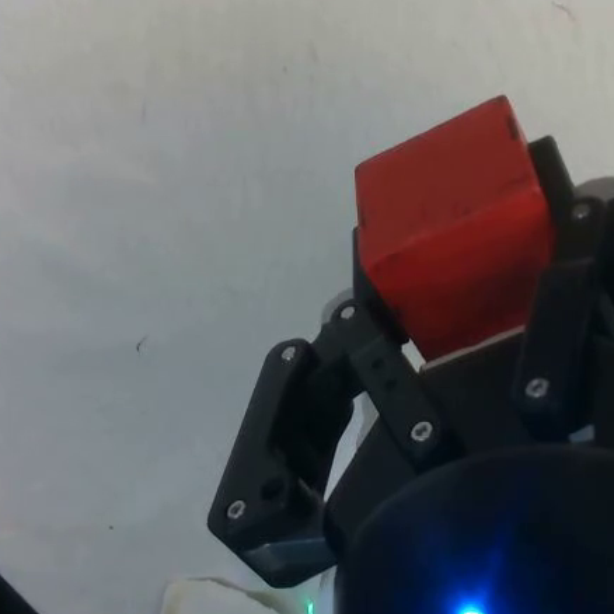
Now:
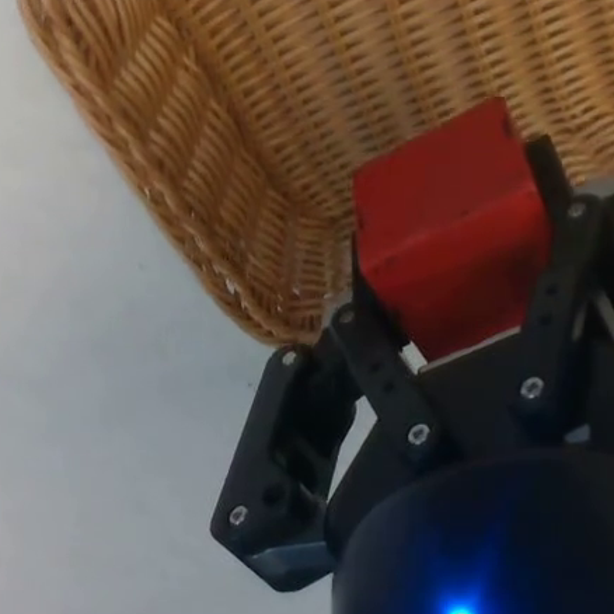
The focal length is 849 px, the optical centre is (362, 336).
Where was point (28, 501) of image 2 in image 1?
out of view
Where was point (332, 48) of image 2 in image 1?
out of view
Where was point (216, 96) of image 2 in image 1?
out of view
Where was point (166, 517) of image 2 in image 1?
out of view
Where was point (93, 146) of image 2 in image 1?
out of view
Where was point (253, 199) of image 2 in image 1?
out of view
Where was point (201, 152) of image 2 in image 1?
out of view
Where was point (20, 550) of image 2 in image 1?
out of view
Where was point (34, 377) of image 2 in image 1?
out of view
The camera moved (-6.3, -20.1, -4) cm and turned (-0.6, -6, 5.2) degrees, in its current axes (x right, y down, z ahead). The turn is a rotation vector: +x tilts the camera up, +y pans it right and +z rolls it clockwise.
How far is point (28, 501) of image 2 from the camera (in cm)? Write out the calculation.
In image 1: out of view, so can't triangulate
Depth: about 53.6 cm
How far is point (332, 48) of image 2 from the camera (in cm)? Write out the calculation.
In image 1: out of view, so can't triangulate
Depth: about 33.3 cm
